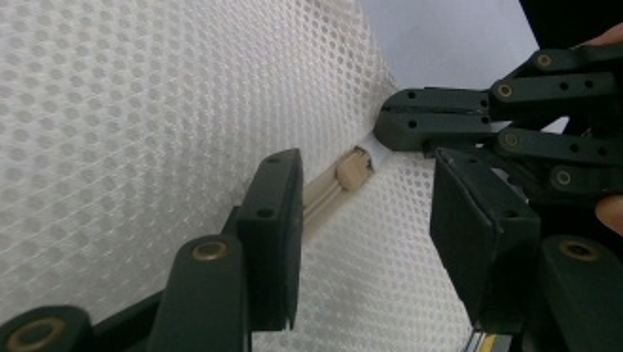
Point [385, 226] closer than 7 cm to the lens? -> Nope.
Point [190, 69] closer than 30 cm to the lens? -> Yep.
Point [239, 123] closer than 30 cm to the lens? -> Yep.
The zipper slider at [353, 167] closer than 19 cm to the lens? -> Yep.
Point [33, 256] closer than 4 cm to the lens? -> Nope.
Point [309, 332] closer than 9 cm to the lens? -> Nope.
